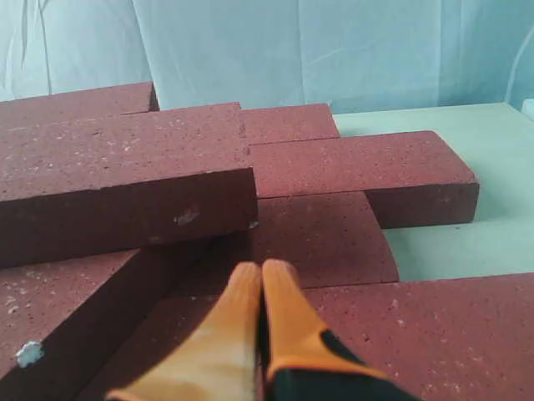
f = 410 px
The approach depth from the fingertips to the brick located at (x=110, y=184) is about 0.132 m.
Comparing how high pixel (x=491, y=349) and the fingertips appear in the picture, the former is lower.
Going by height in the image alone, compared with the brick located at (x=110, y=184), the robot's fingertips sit lower.
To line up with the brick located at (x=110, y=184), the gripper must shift left.
